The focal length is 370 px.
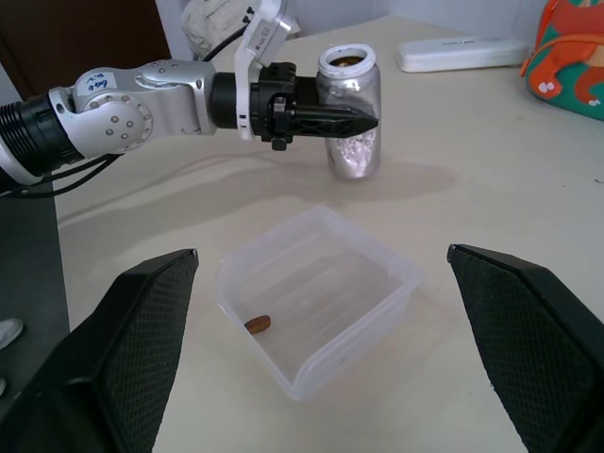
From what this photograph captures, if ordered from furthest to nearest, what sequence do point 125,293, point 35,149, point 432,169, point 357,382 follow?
point 432,169, point 35,149, point 357,382, point 125,293

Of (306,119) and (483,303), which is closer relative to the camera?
(483,303)

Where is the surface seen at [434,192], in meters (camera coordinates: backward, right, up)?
(-0.362, 0.133, 0.034)

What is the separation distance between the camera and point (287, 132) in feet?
1.018

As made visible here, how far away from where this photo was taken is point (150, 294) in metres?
0.072

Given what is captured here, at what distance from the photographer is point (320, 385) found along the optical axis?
22.4cm

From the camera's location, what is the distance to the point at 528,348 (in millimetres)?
69

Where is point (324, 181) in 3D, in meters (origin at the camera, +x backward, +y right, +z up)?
(-0.389, 0.028, 0.047)

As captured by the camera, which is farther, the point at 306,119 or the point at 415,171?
the point at 415,171

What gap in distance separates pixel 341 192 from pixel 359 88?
0.350 feet

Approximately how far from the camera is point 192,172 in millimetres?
424

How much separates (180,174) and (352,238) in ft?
0.713

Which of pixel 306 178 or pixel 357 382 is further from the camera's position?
pixel 306 178

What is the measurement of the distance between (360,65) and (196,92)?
5.20 inches

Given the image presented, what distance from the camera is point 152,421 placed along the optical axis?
70 mm

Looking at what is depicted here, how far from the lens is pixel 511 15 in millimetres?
643

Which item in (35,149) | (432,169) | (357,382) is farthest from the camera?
(432,169)

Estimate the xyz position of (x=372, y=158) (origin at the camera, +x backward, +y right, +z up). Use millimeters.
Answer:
(-358, 71, 66)

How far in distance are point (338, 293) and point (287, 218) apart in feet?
0.323

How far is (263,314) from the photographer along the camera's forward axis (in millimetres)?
269

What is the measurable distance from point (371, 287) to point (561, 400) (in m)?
0.222

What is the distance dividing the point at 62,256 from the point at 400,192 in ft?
1.046

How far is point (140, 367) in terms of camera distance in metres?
0.066
